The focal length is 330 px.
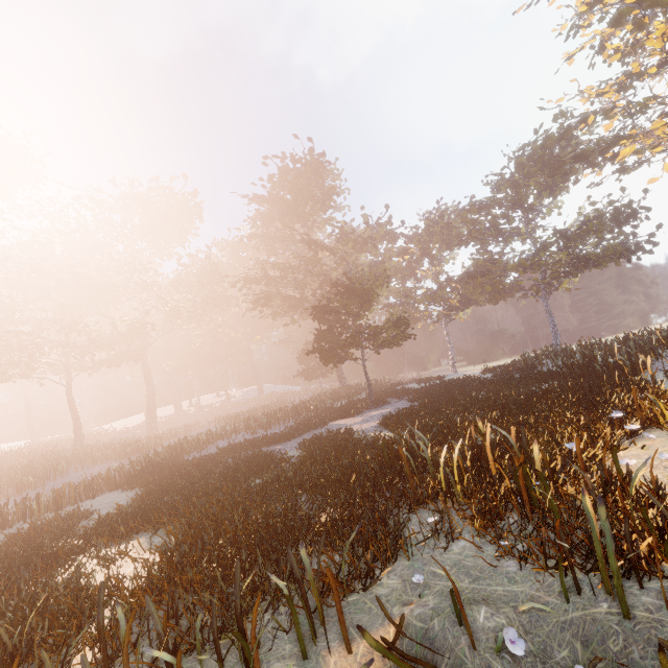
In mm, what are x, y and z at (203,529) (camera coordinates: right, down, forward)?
(-2900, 4333, 7395)

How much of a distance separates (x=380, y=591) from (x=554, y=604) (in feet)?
6.36

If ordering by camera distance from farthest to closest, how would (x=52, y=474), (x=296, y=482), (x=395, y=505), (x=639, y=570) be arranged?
(x=52, y=474) → (x=296, y=482) → (x=395, y=505) → (x=639, y=570)

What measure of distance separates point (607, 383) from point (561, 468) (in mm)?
6995

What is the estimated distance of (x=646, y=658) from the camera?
2.81 meters

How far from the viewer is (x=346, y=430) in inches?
546

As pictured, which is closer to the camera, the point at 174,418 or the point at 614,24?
the point at 614,24

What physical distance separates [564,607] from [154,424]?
51.0 m

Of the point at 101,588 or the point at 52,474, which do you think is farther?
the point at 52,474

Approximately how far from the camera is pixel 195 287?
1793 inches

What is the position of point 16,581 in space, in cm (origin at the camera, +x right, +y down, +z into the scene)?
(-648, 505, 680)

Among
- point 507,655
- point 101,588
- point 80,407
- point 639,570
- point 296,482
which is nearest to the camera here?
point 507,655

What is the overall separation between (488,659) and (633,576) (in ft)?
5.99

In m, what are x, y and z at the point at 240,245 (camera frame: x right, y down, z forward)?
(-15.74, -14.86, 56.28)

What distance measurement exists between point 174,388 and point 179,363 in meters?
6.23

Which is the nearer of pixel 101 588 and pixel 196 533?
pixel 101 588

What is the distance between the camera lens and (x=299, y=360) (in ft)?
152

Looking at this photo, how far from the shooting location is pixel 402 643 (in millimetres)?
3594

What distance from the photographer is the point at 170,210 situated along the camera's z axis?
5000 centimetres

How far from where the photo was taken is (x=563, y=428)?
8.04 m

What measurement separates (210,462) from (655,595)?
15338 millimetres

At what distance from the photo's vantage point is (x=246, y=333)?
61.0 meters

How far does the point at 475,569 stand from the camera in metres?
4.24
